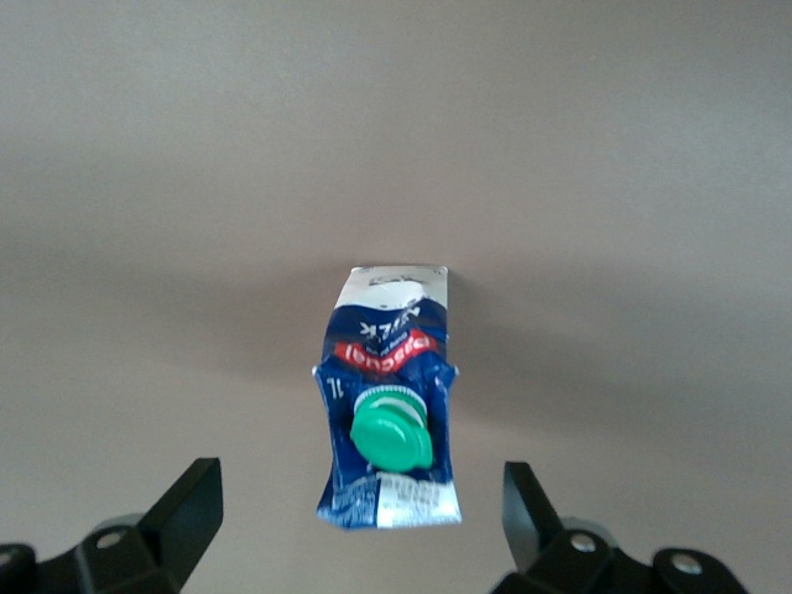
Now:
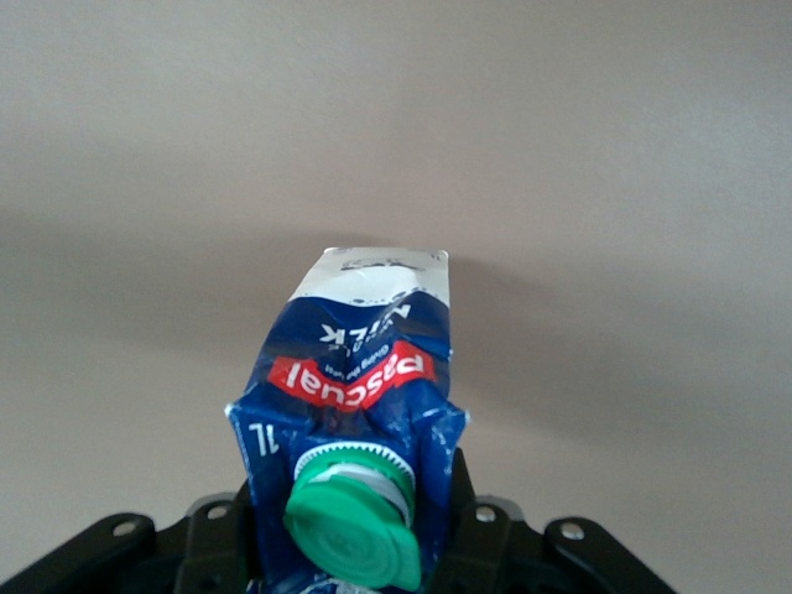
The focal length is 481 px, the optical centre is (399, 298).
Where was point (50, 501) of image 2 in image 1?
[48, 503]
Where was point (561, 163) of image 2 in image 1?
[539, 167]
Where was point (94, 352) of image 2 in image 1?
[92, 354]
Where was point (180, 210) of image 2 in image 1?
[175, 216]
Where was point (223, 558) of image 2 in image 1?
on the gripper
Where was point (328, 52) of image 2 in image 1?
[316, 64]
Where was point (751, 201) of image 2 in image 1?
[720, 201]
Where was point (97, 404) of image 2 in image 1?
[95, 405]
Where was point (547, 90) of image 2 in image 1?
[524, 98]
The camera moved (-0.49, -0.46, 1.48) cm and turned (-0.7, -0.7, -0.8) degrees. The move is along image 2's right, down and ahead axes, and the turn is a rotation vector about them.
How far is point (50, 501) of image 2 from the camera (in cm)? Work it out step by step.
In image 1: (48, 503)
Lens distortion: small
Corrected for the turn = (48, 503) rotated by (0.7, 0.7, 0.8) degrees = (56, 490)
Shift in y = 490 - 501 = -11 px
Pixels from centre = 490 - 298 = 192 px
Depth = (focal length · move down - pixels from centre · move ahead) / shift = (481 · (-0.46) - 192 · 1.48) / (-11) = (-221.26 - 284.16) / (-11) = -505.42 / (-11) = 45.9 cm
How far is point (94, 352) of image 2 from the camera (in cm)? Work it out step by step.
In image 1: (92, 354)
Lens distortion: small
Corrected for the turn = (92, 354) rotated by (0.7, 0.7, 0.8) degrees = (100, 343)
Shift in y = 343 - 352 = -9 px, too small to triangulate
Depth ≈ 40.1 cm
